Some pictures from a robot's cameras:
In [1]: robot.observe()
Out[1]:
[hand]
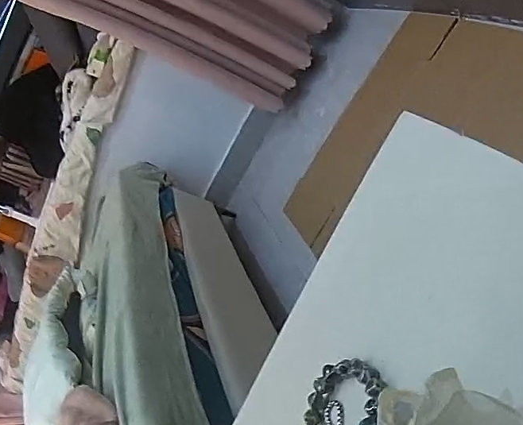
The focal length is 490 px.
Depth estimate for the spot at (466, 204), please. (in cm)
21 cm, roughly.
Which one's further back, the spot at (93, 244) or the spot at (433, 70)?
The spot at (93, 244) lies farther out.
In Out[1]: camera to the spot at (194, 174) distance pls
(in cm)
About 183 cm.
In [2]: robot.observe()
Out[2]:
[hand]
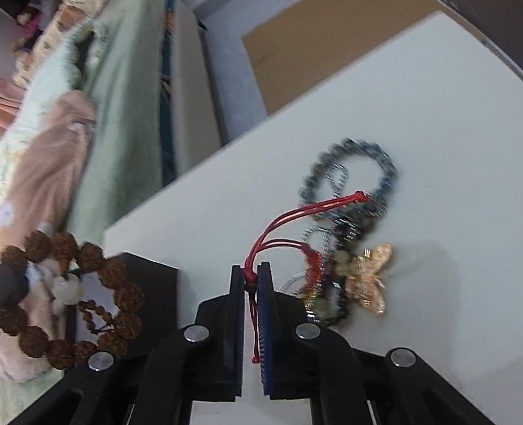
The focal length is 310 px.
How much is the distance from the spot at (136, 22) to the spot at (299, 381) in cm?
approx 98 cm
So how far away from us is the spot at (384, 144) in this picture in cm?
Its depth is about 20 cm.
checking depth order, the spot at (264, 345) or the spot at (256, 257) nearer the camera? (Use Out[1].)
The spot at (264, 345), by the look of it.
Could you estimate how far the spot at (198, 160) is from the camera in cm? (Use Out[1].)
The camera is 181 cm from the spot at (198, 160).
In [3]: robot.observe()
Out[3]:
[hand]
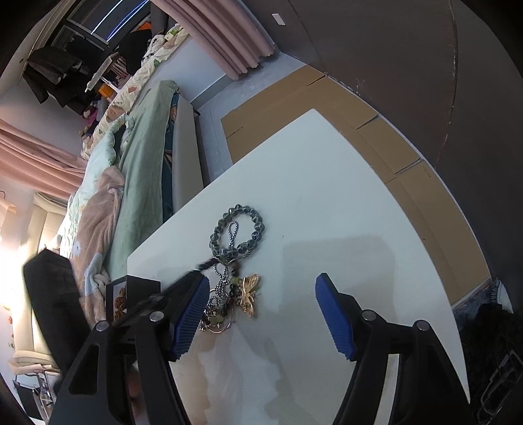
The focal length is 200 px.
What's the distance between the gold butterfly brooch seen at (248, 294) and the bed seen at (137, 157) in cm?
My estimate is 66 cm.
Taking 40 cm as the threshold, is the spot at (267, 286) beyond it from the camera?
No.
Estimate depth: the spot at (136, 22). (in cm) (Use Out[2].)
About 74 cm.
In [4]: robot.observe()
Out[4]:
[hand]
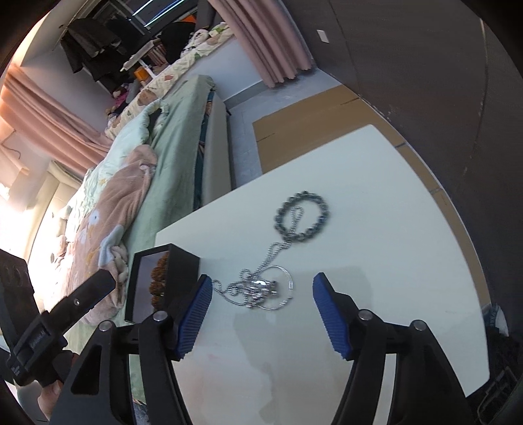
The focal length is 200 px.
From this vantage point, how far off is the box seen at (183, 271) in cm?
Depth: 26 cm.
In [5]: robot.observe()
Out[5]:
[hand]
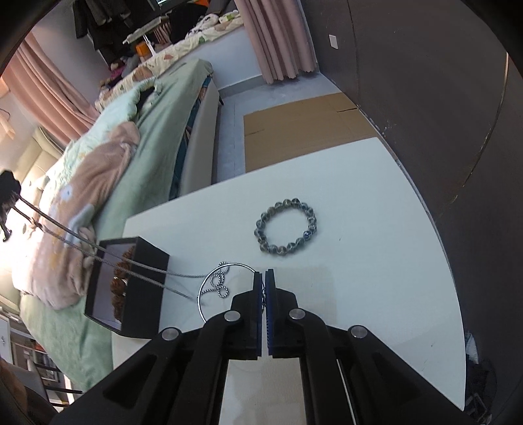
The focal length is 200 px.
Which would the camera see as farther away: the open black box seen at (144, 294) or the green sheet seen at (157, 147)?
The more distant is the green sheet.
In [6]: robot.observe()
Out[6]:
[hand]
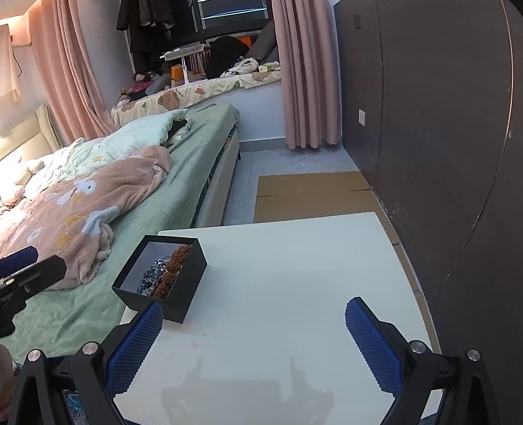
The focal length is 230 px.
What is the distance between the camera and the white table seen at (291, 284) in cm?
Estimated at 32 cm.
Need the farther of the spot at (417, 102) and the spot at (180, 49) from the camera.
The spot at (180, 49), it's more distant.
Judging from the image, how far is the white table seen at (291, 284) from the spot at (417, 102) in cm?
Around 83 cm.
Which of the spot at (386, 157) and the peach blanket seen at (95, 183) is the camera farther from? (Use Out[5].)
That's the peach blanket seen at (95, 183).
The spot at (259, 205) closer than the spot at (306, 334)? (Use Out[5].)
No.
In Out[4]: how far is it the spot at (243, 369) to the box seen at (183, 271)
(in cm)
Around 15 cm, point to point.
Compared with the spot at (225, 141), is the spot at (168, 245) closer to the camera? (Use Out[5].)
Yes.
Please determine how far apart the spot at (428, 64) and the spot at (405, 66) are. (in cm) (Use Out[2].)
Around 2 cm.
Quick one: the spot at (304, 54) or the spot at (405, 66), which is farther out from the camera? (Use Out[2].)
I think the spot at (304, 54).
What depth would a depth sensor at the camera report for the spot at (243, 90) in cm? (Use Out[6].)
About 160 cm.
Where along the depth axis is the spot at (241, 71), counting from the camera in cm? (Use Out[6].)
Estimated at 162 cm.
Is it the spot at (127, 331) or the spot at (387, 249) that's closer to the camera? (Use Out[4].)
Looks like the spot at (127, 331).
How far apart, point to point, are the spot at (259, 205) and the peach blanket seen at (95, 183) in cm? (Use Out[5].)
My estimate is 48 cm.
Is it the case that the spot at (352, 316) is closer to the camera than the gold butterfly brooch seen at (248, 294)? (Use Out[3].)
Yes.
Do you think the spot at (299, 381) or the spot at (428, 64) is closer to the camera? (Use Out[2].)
The spot at (299, 381), it seems.
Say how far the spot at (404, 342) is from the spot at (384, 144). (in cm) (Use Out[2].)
Straight line: 13 cm.
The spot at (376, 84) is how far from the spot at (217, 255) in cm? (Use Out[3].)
It comes to 76 cm.
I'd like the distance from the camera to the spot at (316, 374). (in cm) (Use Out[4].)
Depth: 15 cm.
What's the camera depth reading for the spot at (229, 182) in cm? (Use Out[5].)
About 28 cm.
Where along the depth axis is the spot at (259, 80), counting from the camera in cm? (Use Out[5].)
The camera is 134 cm from the spot at (259, 80).
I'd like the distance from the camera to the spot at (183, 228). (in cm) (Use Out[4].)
The depth is 34 cm.
